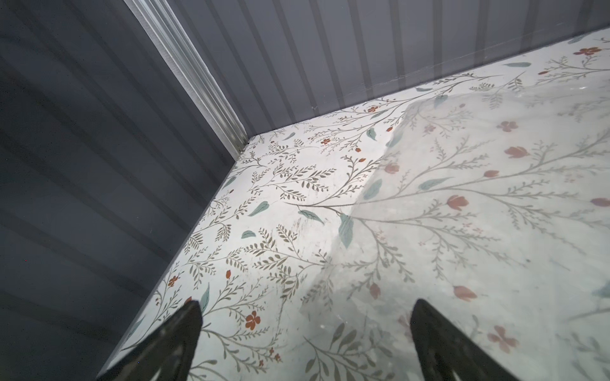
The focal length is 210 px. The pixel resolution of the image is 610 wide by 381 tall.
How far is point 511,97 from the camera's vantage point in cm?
24.0

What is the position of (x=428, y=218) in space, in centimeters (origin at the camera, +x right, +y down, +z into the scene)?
(10.7, 2.3, 18.5)

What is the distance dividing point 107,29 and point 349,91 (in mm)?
403

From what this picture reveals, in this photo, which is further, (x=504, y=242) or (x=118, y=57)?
(x=118, y=57)

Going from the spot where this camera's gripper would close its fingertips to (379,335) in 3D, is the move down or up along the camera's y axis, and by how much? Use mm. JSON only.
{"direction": "down", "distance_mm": 41}

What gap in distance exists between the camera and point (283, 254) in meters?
0.223

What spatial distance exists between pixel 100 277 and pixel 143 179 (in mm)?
140

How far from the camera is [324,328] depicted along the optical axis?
0.526 ft

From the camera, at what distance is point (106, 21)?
1.067 ft

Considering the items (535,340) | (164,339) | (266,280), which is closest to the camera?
(164,339)

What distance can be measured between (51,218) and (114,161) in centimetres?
9.7

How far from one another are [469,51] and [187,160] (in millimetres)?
523

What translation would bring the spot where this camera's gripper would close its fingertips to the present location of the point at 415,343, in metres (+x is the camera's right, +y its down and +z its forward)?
(0.047, 0.011, -0.004)

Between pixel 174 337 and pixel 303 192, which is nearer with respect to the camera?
pixel 174 337

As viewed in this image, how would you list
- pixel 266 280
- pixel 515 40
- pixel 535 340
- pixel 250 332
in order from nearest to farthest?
pixel 535 340 < pixel 250 332 < pixel 266 280 < pixel 515 40

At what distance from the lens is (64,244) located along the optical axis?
0.256 metres

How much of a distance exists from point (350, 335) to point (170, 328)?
4.73 inches

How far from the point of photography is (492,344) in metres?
0.120

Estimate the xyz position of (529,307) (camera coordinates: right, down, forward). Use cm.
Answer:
(13.0, 6.4, 12.4)

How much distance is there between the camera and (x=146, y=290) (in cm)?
32.7

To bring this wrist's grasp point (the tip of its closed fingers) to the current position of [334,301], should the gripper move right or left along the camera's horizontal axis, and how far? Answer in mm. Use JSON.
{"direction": "right", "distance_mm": 23}

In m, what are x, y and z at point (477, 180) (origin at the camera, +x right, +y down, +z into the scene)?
(0.154, -0.008, 0.190)

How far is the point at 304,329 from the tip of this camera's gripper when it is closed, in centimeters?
8.6

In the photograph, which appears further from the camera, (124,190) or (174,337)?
(124,190)

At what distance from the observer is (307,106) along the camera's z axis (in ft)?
1.502

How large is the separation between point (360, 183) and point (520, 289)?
0.490ft

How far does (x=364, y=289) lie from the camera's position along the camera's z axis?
167 mm
